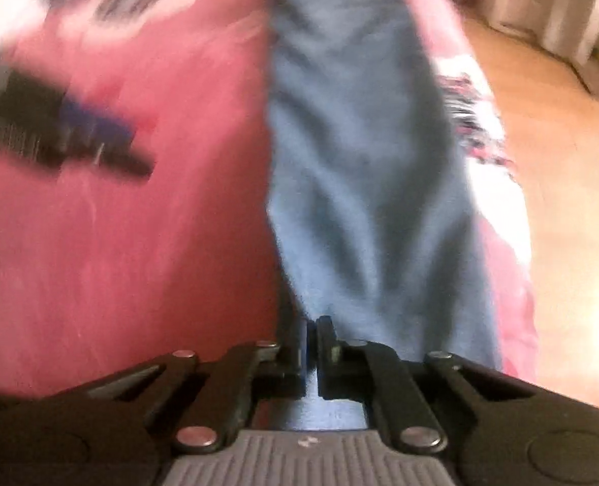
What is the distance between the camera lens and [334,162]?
0.837ft

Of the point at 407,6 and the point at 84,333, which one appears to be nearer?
the point at 84,333

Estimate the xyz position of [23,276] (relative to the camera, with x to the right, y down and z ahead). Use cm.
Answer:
(-21.3, 2.5, 23.5)

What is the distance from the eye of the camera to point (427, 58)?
0.32 meters

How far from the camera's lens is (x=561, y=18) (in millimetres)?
1071

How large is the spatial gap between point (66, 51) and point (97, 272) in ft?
1.20

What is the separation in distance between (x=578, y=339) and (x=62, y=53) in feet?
3.69

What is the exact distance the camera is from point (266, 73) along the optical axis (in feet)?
1.10

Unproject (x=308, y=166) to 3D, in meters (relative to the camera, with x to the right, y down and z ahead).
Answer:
(0.006, -0.051, 0.250)

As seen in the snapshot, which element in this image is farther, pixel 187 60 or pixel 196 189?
pixel 187 60

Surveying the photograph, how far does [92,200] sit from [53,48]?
13.60 inches

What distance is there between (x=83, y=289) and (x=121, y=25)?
395mm

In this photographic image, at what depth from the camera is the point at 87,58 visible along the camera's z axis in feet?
1.23

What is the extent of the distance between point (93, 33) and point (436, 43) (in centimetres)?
44.8

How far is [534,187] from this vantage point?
0.91 m

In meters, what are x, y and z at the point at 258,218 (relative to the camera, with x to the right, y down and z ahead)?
(-0.027, -0.016, 0.250)

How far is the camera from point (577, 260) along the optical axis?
2.597ft

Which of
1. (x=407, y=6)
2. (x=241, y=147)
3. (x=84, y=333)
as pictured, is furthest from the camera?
(x=407, y=6)

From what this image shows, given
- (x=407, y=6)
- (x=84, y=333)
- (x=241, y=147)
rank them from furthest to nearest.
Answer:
(x=407, y=6) > (x=241, y=147) > (x=84, y=333)

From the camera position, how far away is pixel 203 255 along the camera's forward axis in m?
0.24

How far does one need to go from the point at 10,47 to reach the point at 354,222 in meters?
0.65

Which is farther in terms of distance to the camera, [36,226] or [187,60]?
[187,60]

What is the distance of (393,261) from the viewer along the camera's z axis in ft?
0.71
